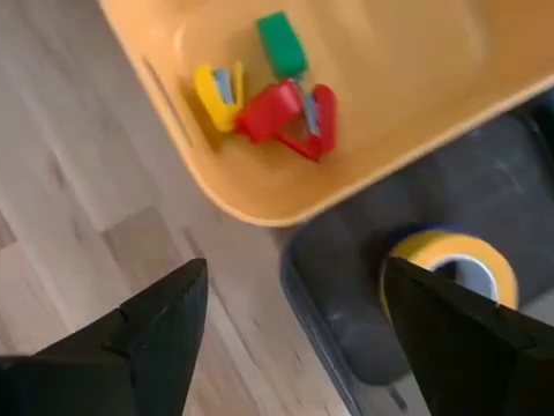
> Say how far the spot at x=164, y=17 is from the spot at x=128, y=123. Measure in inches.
2.5 inches.
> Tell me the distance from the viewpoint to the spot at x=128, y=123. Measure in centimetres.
22.3 centimetres.
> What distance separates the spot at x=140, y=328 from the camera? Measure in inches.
2.6 inches.
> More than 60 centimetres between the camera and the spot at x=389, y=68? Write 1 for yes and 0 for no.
0
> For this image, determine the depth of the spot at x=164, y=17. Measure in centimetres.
20.1 centimetres.
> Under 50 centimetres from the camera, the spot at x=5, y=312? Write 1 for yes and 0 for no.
1
